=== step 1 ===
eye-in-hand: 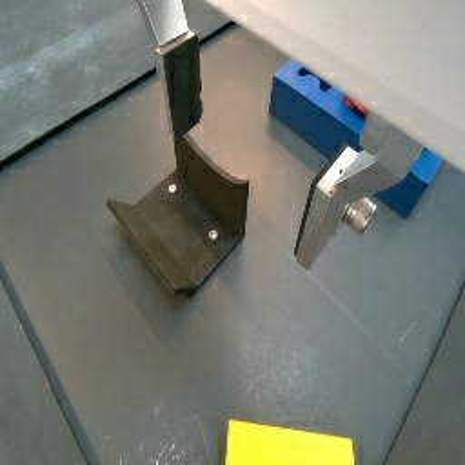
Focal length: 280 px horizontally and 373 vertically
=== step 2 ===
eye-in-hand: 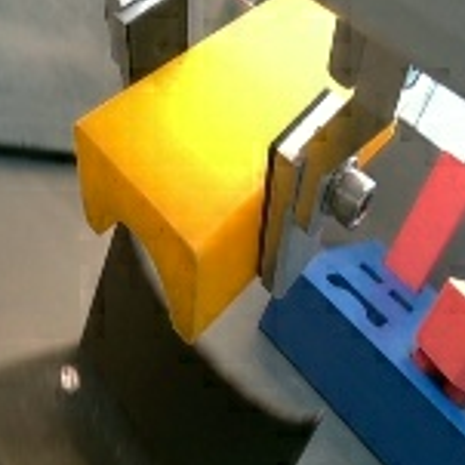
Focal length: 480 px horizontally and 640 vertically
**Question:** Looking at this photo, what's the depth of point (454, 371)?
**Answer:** The distance from the camera to point (454, 371) is 331 mm.

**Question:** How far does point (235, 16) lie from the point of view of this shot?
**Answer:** From the viewpoint of this photo, point (235, 16) is 708 mm away.

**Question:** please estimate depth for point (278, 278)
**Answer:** The distance from the camera to point (278, 278) is 125 mm.

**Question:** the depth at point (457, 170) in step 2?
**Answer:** The z-distance from the camera to point (457, 170) in step 2 is 466 mm.

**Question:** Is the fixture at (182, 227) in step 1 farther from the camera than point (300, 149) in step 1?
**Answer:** Nope

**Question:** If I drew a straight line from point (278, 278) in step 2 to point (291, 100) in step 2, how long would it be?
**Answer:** Measured point to point, point (278, 278) in step 2 and point (291, 100) in step 2 are 39 mm apart.

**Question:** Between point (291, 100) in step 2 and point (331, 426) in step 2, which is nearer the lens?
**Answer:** When point (331, 426) in step 2 and point (291, 100) in step 2 are compared by distance to the camera, the closer is point (291, 100) in step 2.

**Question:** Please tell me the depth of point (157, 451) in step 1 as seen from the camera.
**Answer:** Relative to the camera, point (157, 451) in step 1 sits at a depth of 244 mm.

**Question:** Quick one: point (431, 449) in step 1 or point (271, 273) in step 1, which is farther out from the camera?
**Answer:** Given point (271, 273) in step 1 and point (431, 449) in step 1, the farther one from the lens is point (271, 273) in step 1.

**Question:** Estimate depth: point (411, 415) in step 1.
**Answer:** Seen from the camera, point (411, 415) in step 1 lies at a depth of 251 mm.

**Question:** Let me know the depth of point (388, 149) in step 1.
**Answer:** Point (388, 149) in step 1 sits 86 mm from the camera.

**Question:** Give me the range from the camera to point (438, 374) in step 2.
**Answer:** The z-distance from the camera to point (438, 374) in step 2 is 351 mm.

